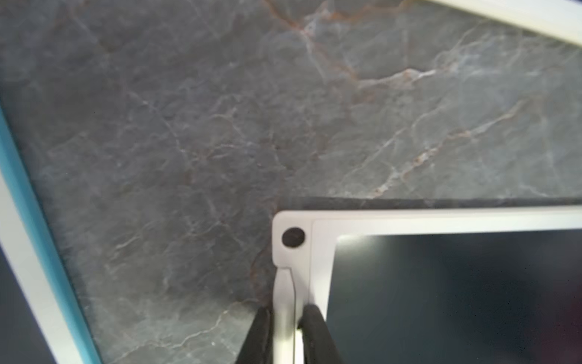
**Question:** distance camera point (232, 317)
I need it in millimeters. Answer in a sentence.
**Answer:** From the viewpoint of this photo, point (232, 317) is 97 millimeters away.

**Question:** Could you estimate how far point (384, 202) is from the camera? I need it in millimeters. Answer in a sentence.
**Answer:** Looking through the camera, point (384, 202) is about 88 millimeters away.

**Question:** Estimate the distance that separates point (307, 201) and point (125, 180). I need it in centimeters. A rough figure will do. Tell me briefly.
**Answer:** Straight-line distance, point (307, 201) to point (125, 180): 6 centimeters.

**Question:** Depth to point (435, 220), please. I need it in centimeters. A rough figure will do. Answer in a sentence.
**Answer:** Point (435, 220) appears at a camera distance of 9 centimeters.

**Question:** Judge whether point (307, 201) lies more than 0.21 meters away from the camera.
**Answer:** no

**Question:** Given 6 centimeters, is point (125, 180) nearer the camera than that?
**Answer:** no

